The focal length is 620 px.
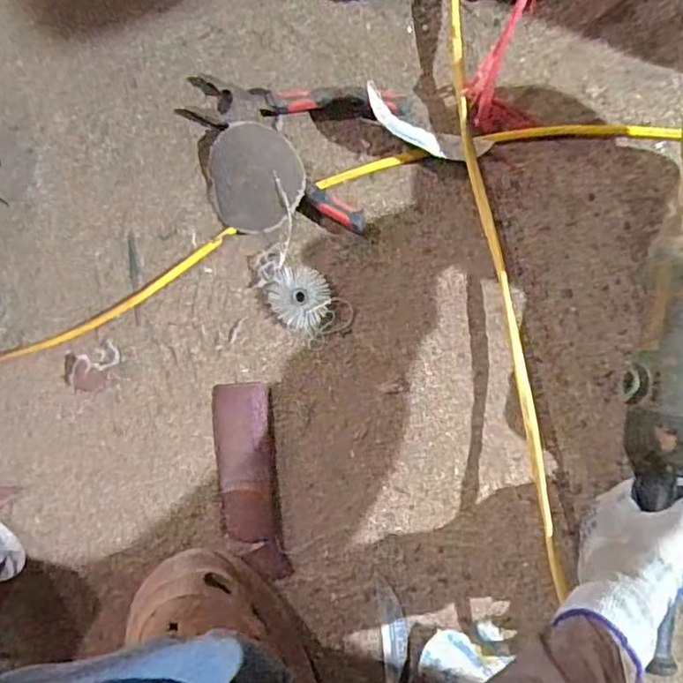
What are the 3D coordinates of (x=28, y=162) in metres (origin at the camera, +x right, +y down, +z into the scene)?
(-0.267, -0.153, 0.528)

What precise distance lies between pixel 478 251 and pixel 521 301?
0.177 ft

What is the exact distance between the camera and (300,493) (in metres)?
0.511

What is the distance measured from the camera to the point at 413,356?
0.510m

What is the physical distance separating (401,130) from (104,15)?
0.893 feet

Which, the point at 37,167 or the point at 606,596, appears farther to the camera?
the point at 37,167

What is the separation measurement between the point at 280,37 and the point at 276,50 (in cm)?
1.1

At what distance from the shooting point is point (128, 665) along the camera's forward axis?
0.870ft

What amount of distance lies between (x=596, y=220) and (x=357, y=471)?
0.282m

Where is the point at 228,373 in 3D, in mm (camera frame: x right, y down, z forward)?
(-94, 27, 517)

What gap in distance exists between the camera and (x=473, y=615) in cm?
50.8

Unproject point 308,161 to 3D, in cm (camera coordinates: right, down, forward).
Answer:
(-2.7, -14.8, 51.0)

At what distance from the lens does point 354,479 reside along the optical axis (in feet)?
1.675

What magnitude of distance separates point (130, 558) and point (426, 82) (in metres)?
0.464

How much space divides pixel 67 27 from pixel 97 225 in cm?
16.9

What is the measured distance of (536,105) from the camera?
493 millimetres

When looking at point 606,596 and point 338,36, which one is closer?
point 606,596

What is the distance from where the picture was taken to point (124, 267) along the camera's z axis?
525mm

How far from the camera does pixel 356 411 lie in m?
0.512

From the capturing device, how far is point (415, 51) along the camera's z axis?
509 mm

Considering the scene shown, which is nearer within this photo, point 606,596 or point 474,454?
point 606,596
